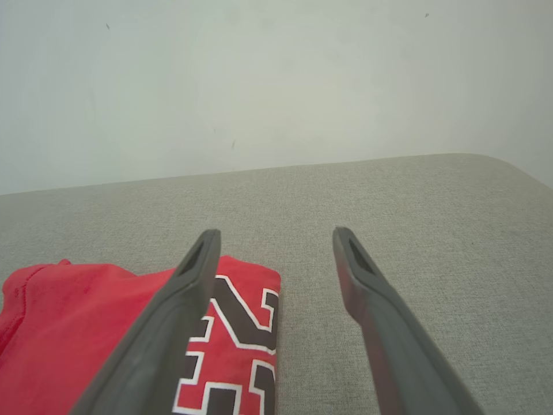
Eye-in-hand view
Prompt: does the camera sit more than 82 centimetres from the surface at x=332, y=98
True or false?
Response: False

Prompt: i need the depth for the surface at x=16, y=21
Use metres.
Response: About 0.531 metres

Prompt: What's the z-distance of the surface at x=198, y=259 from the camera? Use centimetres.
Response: About 9.1 centimetres

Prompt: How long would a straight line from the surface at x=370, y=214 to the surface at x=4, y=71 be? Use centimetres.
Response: About 75.3 centimetres

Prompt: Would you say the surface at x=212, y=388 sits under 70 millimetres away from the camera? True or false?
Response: False

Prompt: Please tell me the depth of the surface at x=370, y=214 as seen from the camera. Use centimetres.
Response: About 30.3 centimetres

